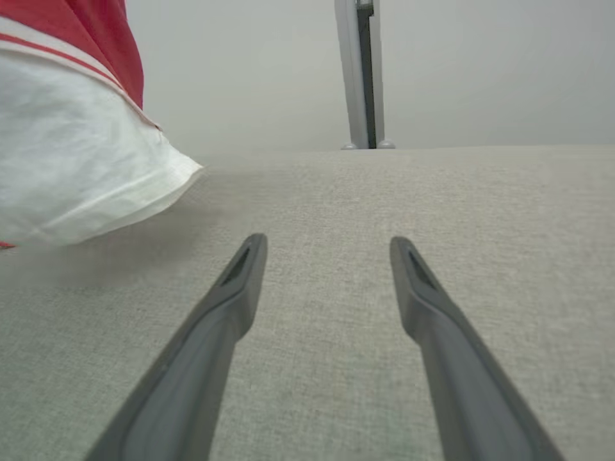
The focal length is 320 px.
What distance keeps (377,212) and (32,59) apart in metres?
0.22

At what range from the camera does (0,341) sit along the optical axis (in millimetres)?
215

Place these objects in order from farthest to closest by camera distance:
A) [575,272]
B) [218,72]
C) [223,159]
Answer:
[218,72]
[223,159]
[575,272]

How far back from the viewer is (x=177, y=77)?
2.211 feet

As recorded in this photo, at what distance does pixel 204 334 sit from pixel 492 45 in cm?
61.4

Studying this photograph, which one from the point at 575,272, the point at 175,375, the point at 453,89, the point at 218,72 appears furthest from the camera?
the point at 218,72

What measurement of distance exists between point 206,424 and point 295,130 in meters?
0.65

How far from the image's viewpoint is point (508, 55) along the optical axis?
1.580 ft

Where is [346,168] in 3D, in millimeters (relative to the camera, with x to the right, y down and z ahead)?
(40, -64, 321)

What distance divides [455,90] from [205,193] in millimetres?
473

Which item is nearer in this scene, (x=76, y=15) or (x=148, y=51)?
(x=76, y=15)

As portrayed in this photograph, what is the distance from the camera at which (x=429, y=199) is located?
0.801 feet

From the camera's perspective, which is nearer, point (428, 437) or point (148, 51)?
point (428, 437)

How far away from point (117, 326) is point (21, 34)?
0.542ft

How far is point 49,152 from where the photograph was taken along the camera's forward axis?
17.6 centimetres

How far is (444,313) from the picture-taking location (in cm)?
7.5

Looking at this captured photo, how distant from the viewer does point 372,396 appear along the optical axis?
0.453 feet

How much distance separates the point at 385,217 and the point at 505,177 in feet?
0.37

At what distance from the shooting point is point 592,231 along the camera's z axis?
0.607ft

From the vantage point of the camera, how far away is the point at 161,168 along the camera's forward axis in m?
0.21

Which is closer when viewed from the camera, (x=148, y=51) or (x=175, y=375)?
(x=175, y=375)

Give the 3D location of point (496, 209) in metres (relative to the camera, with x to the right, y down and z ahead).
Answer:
(0.137, -0.015, 0.218)

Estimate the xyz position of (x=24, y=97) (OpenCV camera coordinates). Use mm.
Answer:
(-144, -68, 164)
